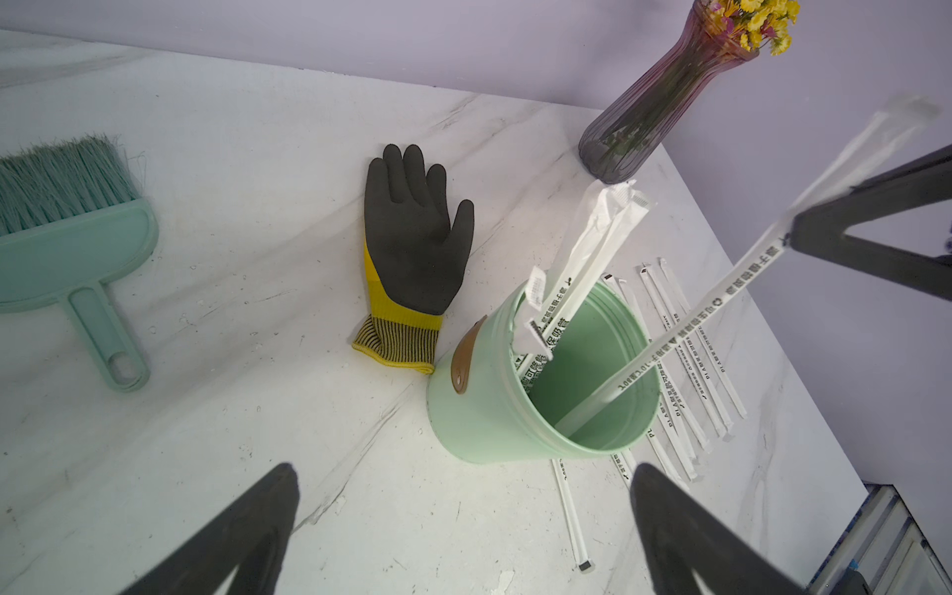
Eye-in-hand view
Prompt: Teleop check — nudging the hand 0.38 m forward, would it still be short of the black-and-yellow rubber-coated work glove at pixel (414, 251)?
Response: no

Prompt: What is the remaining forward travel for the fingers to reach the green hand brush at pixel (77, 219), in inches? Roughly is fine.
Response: roughly 7 in

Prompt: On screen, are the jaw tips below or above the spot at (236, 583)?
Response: above

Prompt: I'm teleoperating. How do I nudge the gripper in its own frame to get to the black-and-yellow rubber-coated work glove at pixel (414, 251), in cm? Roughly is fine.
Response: left: 5 cm, down: 3 cm, forward: 26 cm

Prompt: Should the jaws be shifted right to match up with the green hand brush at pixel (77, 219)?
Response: no

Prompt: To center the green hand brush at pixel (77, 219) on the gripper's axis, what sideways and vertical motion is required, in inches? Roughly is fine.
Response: left: 11 in, up: 1 in

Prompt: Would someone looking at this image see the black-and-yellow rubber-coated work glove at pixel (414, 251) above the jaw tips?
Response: yes

